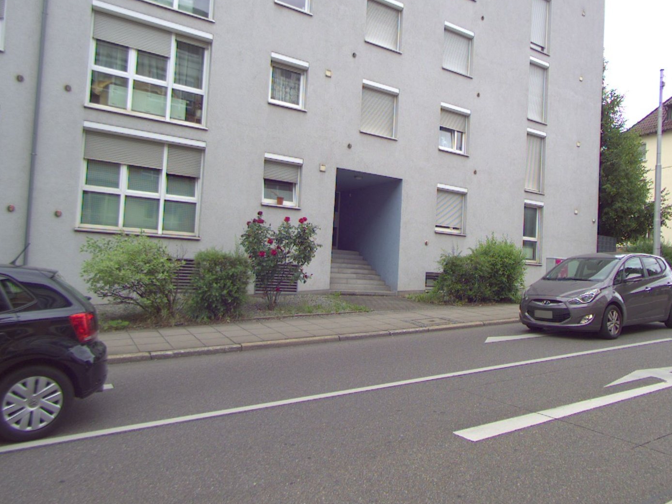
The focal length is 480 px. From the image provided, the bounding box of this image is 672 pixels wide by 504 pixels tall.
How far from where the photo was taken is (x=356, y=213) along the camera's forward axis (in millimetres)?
17728

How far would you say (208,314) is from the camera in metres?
9.99

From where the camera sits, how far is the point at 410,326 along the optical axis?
32.1 ft

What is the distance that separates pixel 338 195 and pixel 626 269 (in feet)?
36.7

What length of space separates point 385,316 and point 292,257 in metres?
3.93

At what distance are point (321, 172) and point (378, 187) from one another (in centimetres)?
313

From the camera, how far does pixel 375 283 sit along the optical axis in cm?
1553

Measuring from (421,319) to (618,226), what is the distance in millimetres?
16389

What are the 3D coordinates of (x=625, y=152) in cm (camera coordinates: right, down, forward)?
(1333, -444, 2169)

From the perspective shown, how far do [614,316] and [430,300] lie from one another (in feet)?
18.0

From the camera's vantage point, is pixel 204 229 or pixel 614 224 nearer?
pixel 204 229

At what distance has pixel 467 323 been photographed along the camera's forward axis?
10.4m

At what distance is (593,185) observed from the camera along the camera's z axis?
2088 centimetres

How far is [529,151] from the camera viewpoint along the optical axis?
1893 cm

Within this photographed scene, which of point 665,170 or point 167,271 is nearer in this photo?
point 167,271

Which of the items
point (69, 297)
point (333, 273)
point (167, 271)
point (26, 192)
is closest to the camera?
point (69, 297)

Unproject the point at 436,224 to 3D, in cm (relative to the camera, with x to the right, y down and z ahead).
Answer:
(350, -91, 1654)

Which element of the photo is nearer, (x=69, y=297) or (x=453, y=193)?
(x=69, y=297)

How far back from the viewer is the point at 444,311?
11547 mm

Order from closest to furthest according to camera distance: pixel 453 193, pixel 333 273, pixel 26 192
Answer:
1. pixel 26 192
2. pixel 333 273
3. pixel 453 193

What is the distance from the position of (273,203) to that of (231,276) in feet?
12.1

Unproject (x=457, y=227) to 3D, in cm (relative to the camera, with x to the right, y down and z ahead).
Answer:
(437, -85, 1702)

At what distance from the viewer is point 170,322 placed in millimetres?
9294
